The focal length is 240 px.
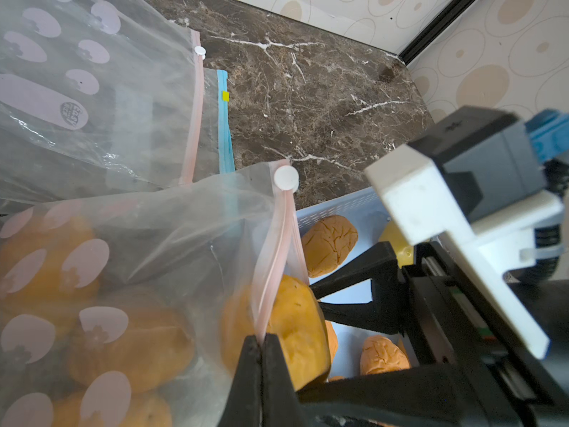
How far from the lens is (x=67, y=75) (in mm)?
190

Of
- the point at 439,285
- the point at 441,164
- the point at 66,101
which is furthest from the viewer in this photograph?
the point at 66,101

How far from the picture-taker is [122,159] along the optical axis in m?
0.214

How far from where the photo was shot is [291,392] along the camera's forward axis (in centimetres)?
6.8

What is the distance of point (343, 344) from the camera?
1.018ft

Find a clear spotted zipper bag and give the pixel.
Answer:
[143, 241]

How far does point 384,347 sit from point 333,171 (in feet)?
0.808

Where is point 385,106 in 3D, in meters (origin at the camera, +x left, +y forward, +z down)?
(-0.231, 0.582, -0.231)

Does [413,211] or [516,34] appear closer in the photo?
[413,211]

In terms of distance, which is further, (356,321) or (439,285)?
(356,321)

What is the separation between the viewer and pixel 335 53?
554mm

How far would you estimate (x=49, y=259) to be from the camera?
0.135 metres

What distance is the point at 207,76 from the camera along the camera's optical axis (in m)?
0.341

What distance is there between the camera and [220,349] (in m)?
0.122

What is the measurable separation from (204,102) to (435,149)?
310 mm

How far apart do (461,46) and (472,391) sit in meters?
0.862

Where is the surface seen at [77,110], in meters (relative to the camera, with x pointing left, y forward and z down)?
(0.181, 0.190, -0.084)

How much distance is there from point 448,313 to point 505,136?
8.0 centimetres
